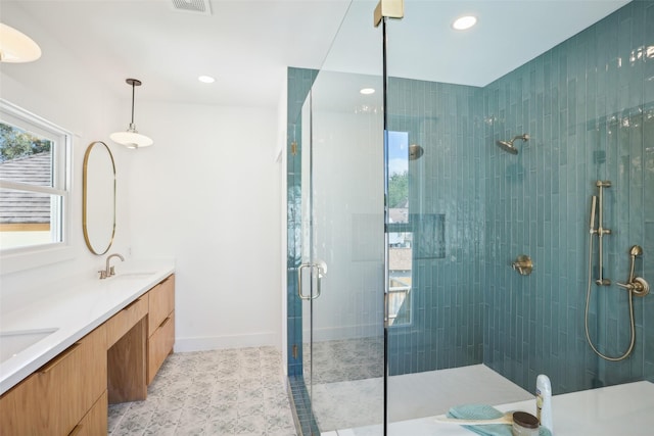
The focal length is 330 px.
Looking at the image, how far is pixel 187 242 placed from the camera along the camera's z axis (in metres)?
3.36

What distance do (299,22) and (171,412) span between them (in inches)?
103

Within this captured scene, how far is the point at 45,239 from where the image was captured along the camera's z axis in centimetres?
224

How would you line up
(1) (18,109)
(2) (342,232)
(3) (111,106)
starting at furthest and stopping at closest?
(3) (111,106) > (1) (18,109) > (2) (342,232)

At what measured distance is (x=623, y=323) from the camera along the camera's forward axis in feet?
5.37

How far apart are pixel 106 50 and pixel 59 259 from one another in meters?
1.47

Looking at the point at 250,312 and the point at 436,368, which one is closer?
the point at 436,368

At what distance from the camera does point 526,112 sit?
2078 mm

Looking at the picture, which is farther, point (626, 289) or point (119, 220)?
point (119, 220)

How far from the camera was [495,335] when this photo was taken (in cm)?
230

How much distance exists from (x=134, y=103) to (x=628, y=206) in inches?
151

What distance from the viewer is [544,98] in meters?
1.98

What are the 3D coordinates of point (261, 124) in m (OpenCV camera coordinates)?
(-0.69, -0.98, 3.48)

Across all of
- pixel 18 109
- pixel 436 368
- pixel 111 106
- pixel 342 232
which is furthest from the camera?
pixel 111 106

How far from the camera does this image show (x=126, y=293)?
216 centimetres

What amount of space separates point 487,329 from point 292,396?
146cm

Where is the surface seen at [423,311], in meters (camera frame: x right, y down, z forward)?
(0.65, 0.64, 2.27)

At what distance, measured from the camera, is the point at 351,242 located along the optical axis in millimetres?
1432

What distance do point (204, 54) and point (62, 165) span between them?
1.29m

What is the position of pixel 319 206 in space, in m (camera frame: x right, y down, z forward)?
(-0.04, -0.06, 1.88)

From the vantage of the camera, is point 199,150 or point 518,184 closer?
point 518,184

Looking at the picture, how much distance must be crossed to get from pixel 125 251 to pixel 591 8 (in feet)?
12.5

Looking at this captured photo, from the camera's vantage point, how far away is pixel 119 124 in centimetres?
319
